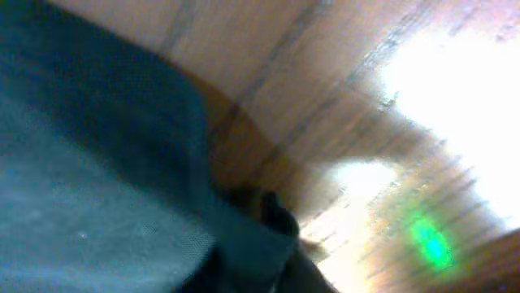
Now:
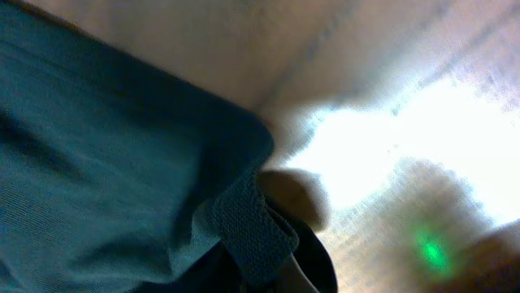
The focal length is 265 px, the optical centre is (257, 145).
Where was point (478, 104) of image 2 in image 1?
out of view
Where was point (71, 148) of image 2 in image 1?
out of view
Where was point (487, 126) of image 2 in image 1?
out of view
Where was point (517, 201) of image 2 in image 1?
out of view
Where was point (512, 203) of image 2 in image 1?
out of view
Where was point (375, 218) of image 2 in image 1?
[362, 210]
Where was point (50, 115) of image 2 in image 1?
out of view
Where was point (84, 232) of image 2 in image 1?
out of view
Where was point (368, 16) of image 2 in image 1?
out of view
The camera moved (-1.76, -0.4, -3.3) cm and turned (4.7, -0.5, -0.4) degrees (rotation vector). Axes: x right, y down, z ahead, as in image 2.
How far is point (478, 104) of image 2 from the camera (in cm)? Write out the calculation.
Same point in image 1: out of view, so can't triangulate
Estimated depth ≈ 8.8 cm
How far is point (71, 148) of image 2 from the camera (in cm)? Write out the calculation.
Same point in image 1: out of view, so can't triangulate
Estimated depth ≈ 11.0 cm
